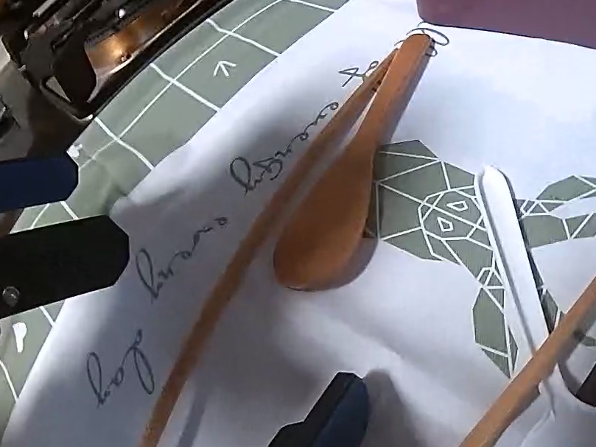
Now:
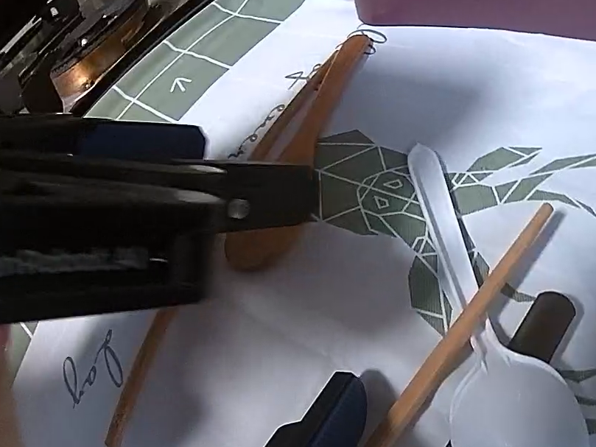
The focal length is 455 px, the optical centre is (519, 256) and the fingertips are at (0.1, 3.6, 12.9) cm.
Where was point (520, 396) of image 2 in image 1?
[583, 444]
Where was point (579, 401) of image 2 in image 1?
out of view
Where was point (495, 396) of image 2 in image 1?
[559, 443]
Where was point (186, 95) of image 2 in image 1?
[229, 80]
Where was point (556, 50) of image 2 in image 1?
out of view
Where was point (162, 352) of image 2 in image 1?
[202, 365]
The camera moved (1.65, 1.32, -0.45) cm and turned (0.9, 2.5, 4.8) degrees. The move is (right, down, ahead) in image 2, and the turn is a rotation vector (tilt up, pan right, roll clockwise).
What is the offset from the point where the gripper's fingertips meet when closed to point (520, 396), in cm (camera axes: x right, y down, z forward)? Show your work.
In image 1: (583, 444)
Lens distortion: too large to triangulate
Depth by eye ~ 11.2 cm
Right of the camera ~ 0.0 cm
Down from the camera ~ 3.6 cm
Offset = (right, down, depth) - fingertips = (0.0, 3.6, 11.2) - (0.1, 3.6, 12.9) = (-0.1, 0.0, -1.7) cm
Between the fingers? yes
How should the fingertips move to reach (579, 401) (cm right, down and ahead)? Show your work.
In image 1: out of view, so can't triangulate
Depth by eye ~ 11.9 cm
Right of the camera ~ 1.6 cm
Down from the camera ~ 4.0 cm
Offset = (right, down, depth) - fingertips = (1.6, 4.0, 11.9) - (0.1, 3.6, 12.9) = (1.5, 0.4, -1.0) cm
Between the fingers? yes
